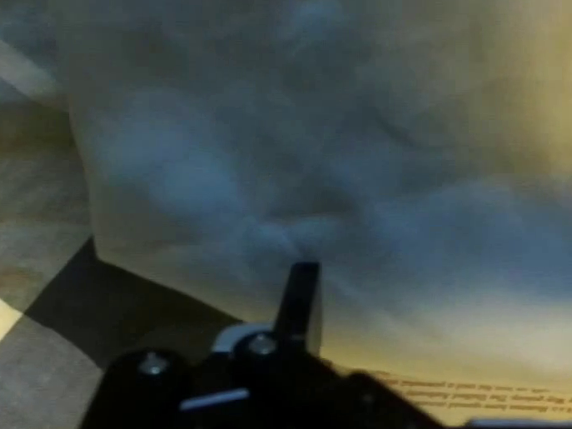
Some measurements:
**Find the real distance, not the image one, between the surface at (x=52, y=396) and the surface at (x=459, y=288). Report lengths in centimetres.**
approximately 16.7 cm

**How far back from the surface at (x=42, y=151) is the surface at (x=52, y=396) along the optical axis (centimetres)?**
approximately 4.0 cm

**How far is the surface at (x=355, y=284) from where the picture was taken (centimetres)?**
approximately 16.3 cm

